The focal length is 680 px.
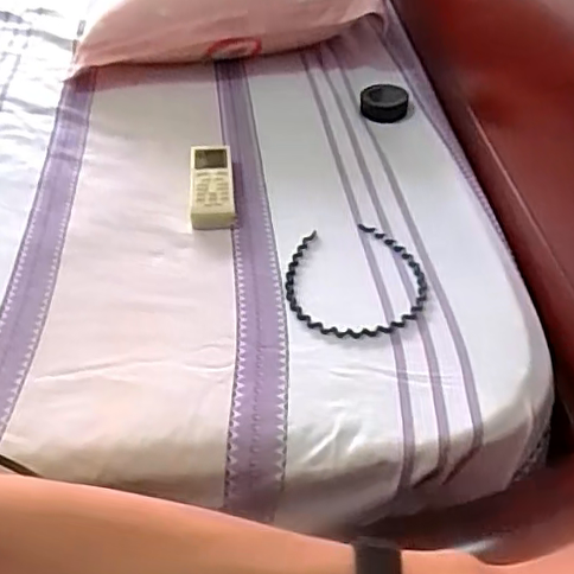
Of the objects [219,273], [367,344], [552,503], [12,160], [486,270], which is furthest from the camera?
[486,270]

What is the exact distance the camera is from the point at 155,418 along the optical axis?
19.35 inches

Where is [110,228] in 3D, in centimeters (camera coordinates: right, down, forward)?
(-17.2, -5.7, 66.3)

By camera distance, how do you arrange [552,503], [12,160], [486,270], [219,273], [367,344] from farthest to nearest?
1. [486,270]
2. [12,160]
3. [219,273]
4. [367,344]
5. [552,503]

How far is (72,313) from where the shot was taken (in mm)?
581

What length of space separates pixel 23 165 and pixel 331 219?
436 millimetres

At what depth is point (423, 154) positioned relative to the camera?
2.709 ft

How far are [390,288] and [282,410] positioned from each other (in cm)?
17.1

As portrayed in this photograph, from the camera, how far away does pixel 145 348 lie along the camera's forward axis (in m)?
0.541

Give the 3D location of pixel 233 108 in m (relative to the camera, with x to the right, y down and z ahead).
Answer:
(-0.069, -0.228, 0.865)

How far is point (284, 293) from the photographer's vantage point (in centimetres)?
59.5

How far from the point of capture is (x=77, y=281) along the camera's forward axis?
61.5 centimetres

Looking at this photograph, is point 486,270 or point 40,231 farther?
point 486,270

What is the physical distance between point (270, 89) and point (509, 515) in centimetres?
64.8

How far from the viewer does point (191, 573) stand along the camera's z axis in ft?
0.993

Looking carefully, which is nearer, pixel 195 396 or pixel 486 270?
pixel 195 396

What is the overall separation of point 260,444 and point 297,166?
0.596 m

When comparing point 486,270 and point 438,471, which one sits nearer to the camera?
point 438,471

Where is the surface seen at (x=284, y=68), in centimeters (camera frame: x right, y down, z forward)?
(-0.4, -30.6, 94.9)

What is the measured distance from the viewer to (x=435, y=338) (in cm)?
55.7

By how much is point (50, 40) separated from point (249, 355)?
68.9cm

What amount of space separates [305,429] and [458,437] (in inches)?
4.21

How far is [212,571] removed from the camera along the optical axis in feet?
1.000
